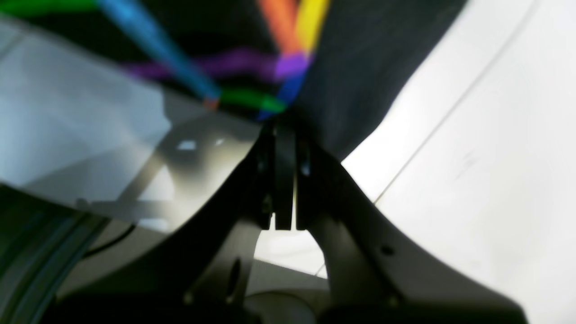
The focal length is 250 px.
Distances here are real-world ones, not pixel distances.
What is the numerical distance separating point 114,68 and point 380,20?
114mm

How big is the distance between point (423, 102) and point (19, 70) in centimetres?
18.3

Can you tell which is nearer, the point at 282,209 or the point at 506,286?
the point at 282,209

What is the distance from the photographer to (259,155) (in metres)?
0.090

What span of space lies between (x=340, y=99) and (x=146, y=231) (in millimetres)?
137

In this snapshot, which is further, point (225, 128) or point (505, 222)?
point (505, 222)

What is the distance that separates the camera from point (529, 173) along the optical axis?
0.155m

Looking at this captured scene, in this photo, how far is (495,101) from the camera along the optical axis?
0.415ft

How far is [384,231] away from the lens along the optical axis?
0.202 feet

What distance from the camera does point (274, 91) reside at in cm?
10.9

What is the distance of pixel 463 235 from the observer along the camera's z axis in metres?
0.180

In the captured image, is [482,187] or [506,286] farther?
[506,286]

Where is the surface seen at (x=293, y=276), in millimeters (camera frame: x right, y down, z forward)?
(3, 85, 184)

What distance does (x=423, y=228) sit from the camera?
17.2 centimetres

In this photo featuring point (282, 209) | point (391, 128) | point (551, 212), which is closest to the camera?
point (282, 209)

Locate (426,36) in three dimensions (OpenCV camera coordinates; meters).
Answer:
(0.060, -0.055, 0.108)

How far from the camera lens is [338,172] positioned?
0.276ft

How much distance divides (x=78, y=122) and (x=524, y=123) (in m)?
0.230

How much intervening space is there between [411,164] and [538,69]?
7.3 centimetres

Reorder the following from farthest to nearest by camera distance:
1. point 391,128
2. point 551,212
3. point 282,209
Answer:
point 551,212, point 391,128, point 282,209

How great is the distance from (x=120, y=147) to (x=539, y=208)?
0.885ft

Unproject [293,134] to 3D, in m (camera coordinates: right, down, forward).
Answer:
(0.002, -0.011, 0.095)

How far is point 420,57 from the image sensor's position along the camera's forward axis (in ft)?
0.367
